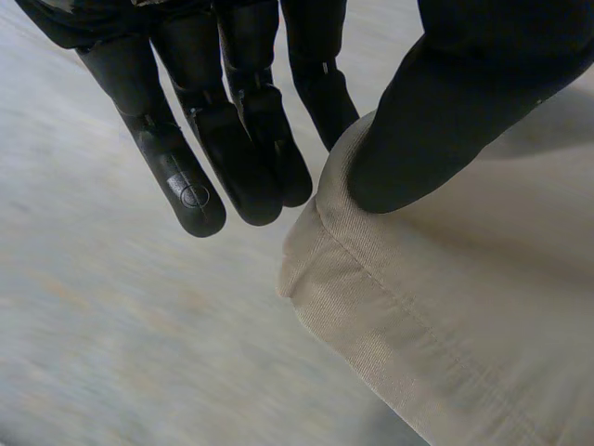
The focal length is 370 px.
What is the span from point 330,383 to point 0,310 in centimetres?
53.6

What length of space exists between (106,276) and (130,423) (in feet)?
0.750

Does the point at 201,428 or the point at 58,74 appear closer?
the point at 201,428

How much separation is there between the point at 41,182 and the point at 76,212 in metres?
0.083

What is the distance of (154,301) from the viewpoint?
1.907 ft

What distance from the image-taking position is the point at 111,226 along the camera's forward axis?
0.601 m

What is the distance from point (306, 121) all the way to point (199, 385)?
468 mm

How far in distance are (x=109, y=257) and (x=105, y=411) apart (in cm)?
23.5

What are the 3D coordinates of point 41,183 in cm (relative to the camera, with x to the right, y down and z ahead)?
(-43.5, -7.2, 61.3)

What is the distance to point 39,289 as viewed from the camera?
1.909 ft

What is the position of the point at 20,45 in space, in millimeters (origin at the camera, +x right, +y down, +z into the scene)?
(-502, -328, 655)

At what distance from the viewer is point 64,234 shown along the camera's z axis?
59.8 centimetres

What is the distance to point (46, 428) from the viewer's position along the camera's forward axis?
547 millimetres

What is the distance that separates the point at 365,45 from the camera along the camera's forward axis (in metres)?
0.664

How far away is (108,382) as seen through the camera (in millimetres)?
559

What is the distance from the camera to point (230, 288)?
1.925 feet

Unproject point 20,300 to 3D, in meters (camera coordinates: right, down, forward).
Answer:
(-0.444, 0.119, 0.578)

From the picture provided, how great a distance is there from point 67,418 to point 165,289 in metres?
0.239

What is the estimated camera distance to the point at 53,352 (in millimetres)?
566

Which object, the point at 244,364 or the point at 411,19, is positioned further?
the point at 411,19
